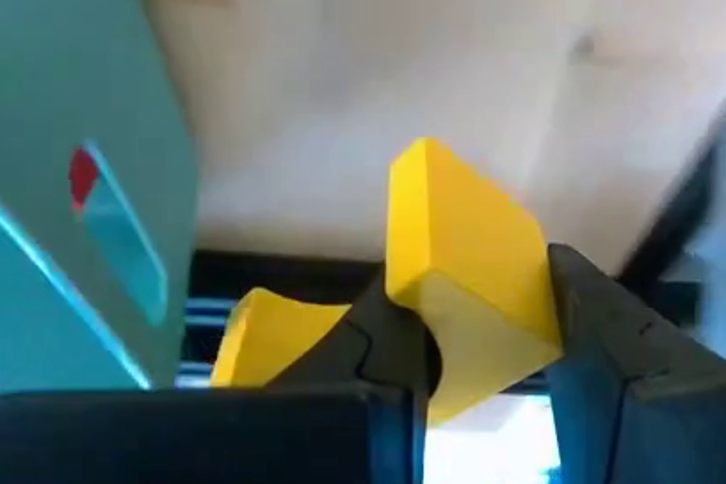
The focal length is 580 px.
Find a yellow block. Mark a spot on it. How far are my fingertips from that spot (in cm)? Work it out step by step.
Where the fingertips would meet: pixel (481, 279), depth ≈ 11.0 cm
Yellow block: pixel (468, 267), depth ≈ 8.4 cm
Ahead = object depth − fingertip depth = 8.4 − 11.0 = -2.6 cm
Right of the fingertips ≈ -0.4 cm
Down from the fingertips ≈ -0.6 cm
Distance = √(ahead² + right² + down²) = √((-2.6)² + (-0.4)² + (-0.6)²) = 2.7 cm
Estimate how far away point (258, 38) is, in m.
0.150
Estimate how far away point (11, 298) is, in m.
0.180
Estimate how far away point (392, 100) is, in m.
0.167
